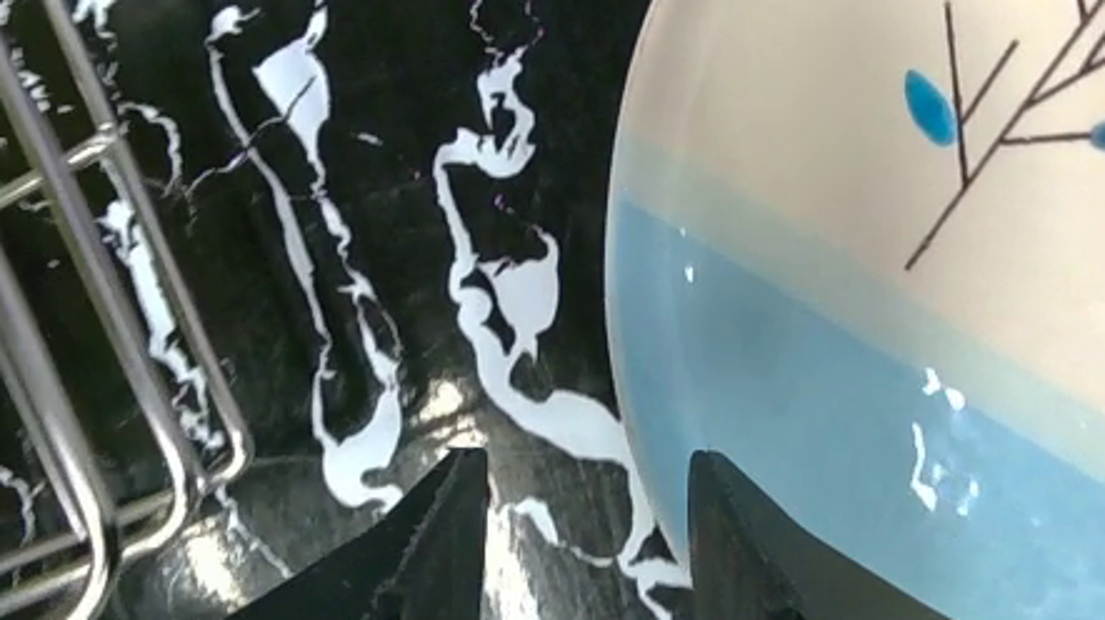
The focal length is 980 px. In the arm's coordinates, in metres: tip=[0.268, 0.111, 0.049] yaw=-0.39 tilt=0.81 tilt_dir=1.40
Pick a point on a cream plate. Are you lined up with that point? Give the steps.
Cream plate: at (1001, 188)
Spot straight below the gripper: (621, 444)
Error right in the image ≈ 0.062 m
Error up in the image ≈ 0.043 m
Image right, in the arm's axes = (cos(yaw), sin(yaw)) = (cos(-0.39), sin(-0.39)) = (0.925, -0.380)
Image up, in the arm's axes = (-sin(yaw), cos(yaw)) = (0.380, 0.925)
Move = error right · image right + error up · image up = 0.062 · (0.925, -0.380) + 0.043 · (0.380, 0.925) = (0.074, 0.016) m
Goal = tip + move = (0.268, 0.111) + (0.074, 0.016) = (0.342, 0.127) m
Length of the move = √(0.074² + 0.016²) = 0.076 m
Lined up (within 0.02 m)? 0.076 ≥ 0.02, so no
